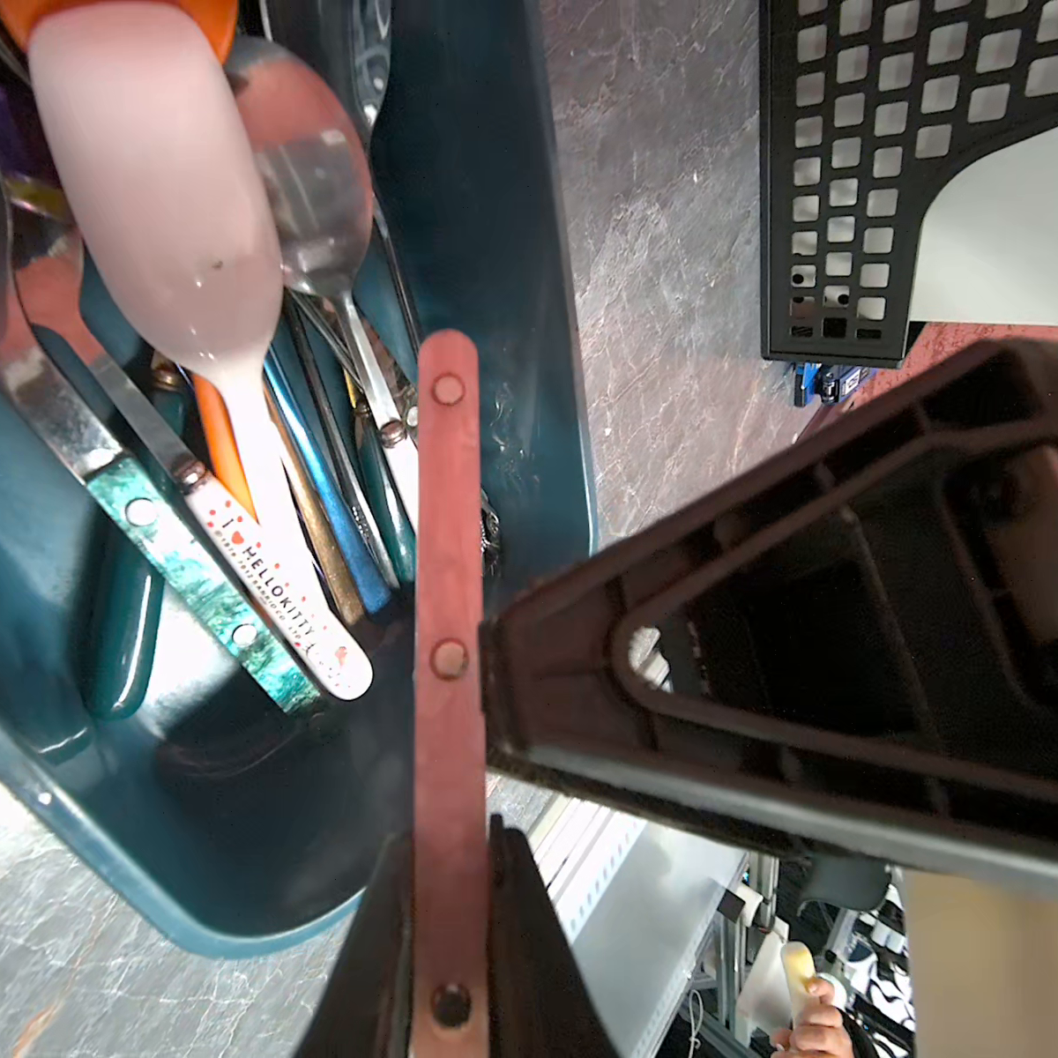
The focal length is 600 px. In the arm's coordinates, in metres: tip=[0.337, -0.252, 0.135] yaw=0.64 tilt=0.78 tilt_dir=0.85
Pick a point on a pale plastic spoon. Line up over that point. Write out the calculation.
Pale plastic spoon: at (146, 137)
Spot straight below the gripper: (177, 610)
Offset right in the picture: about -0.005 m
Offset up in the picture: about 0.107 m
Picture right, in the arm's axes = (cos(yaw), sin(yaw)) = (cos(0.64), sin(0.64)) = (0.802, 0.597)
Picture up, in the arm's axes = (-sin(yaw), cos(yaw)) = (-0.597, 0.802)
Move = offset right * picture right + offset up * picture up = -0.005 * (0.802, 0.597) + 0.107 * (-0.597, 0.802) = (-0.068, 0.083) m
Target = tip + move = (0.337, -0.252) + (-0.068, 0.083) = (0.269, -0.169) m
Length of the move = sqrt((-0.068)^2 + 0.083^2) = 0.107 m
Lined up already (within 0.02 m)? 0.107 >= 0.02, so no
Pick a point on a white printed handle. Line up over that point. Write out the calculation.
White printed handle: at (305, 622)
Spot straight below the gripper: (177, 610)
Offset right in the picture: about 0.028 m
Offset up in the picture: about -0.003 m
Picture right, in the arm's axes = (cos(yaw), sin(yaw)) = (cos(0.64), sin(0.64)) = (0.802, 0.597)
Picture up, in the arm's axes = (-sin(yaw), cos(yaw)) = (-0.597, 0.802)
Move = offset right * picture right + offset up * picture up = 0.028 * (0.802, 0.597) + (-0.003) * (-0.597, 0.802) = (0.024, 0.014) m
Target = tip + move = (0.337, -0.252) + (0.024, 0.014) = (0.361, -0.238) m
Length of the move = sqrt(0.024^2 + 0.014^2) = 0.028 m
Lined up already (within 0.02 m)? 0.028 >= 0.02, so no
